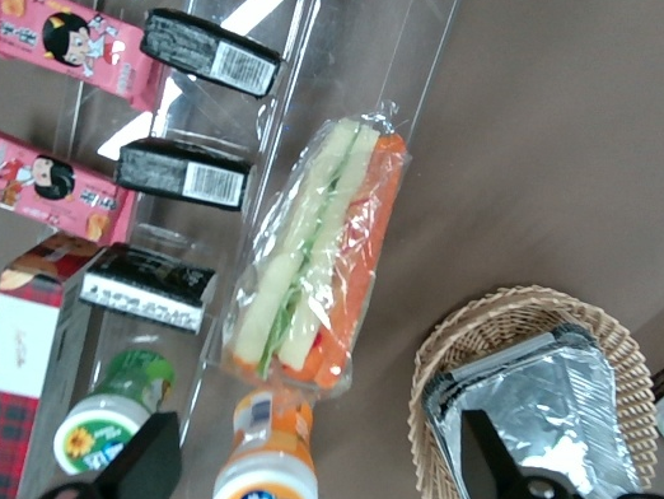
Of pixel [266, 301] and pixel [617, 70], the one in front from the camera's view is pixel [266, 301].
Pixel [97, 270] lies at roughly 11.9 inches from the camera.
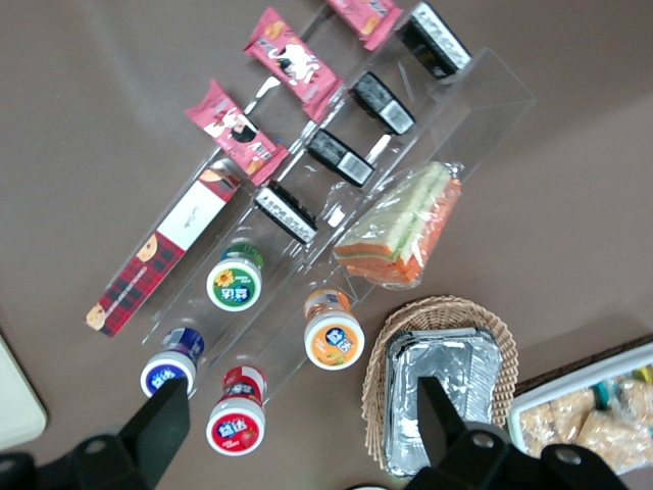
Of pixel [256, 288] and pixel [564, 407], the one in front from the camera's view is pixel [256, 288].
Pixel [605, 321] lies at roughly 25.9 inches from the camera.
